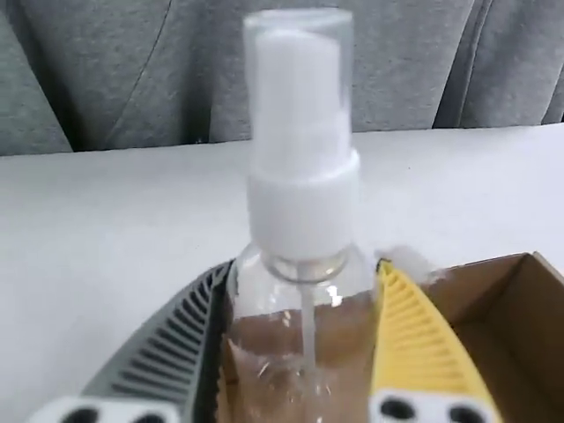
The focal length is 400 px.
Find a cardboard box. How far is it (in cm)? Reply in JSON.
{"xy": [502, 304], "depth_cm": 20.0}
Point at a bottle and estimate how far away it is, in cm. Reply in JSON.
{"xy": [302, 294], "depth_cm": 9.7}
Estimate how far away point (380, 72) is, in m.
0.304
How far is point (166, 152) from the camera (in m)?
0.313
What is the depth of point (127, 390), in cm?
7.7
